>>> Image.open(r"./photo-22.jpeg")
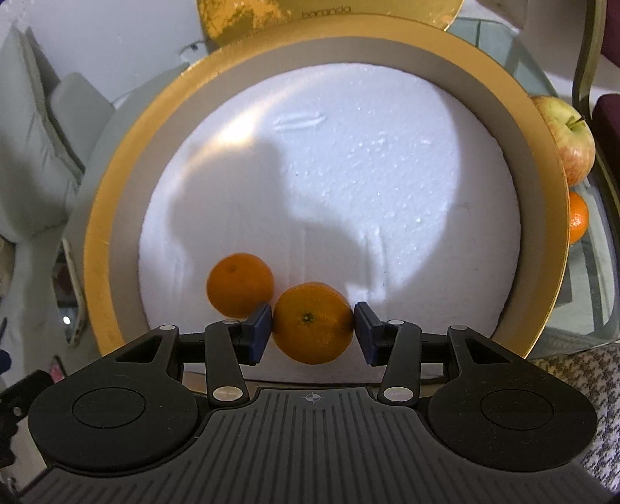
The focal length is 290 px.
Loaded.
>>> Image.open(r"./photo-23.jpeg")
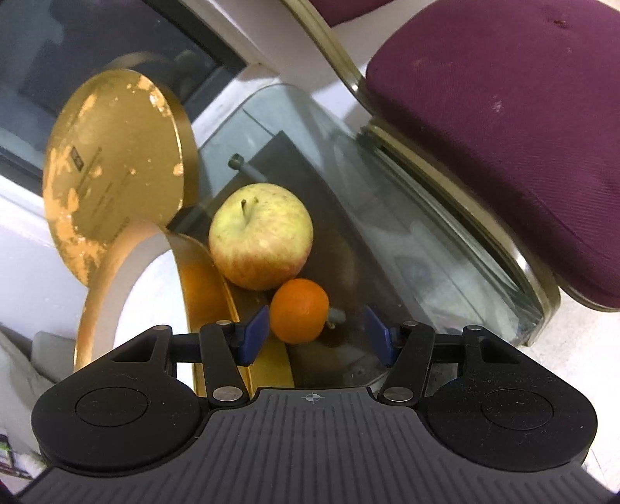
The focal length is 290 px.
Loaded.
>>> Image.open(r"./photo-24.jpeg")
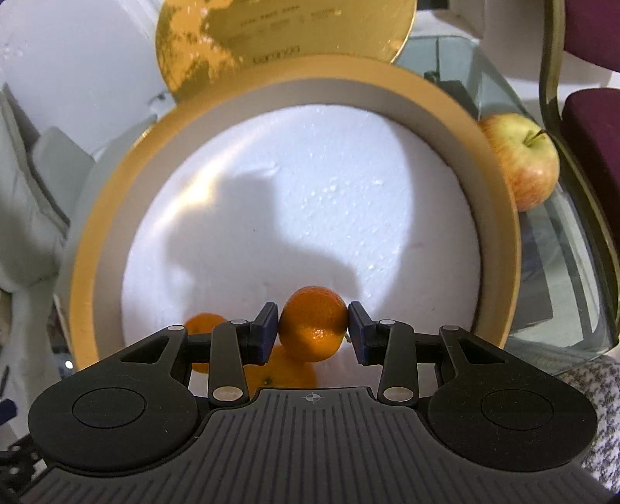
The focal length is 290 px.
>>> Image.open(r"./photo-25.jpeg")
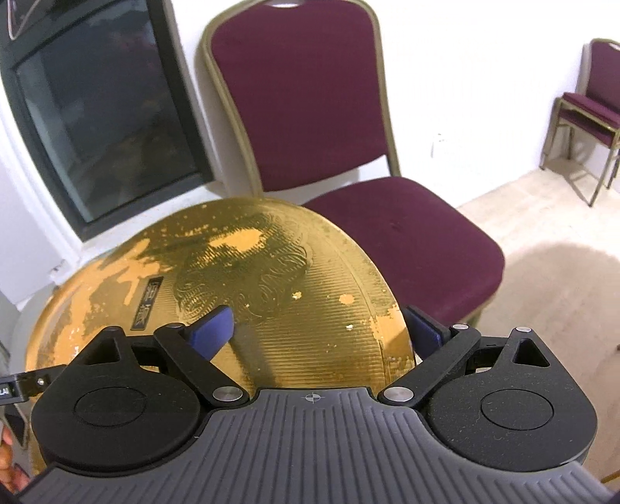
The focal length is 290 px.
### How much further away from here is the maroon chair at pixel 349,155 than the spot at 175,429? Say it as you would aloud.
sixty-three centimetres

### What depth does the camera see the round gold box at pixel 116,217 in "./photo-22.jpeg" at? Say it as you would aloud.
twenty-four centimetres

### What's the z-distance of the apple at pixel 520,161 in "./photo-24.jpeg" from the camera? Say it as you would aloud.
sixteen centimetres

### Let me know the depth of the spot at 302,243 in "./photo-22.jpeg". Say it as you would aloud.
twenty-one centimetres

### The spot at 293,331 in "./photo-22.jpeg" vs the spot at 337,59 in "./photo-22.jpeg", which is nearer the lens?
the spot at 293,331 in "./photo-22.jpeg"

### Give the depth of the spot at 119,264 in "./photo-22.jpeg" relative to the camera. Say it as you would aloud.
twenty-three centimetres

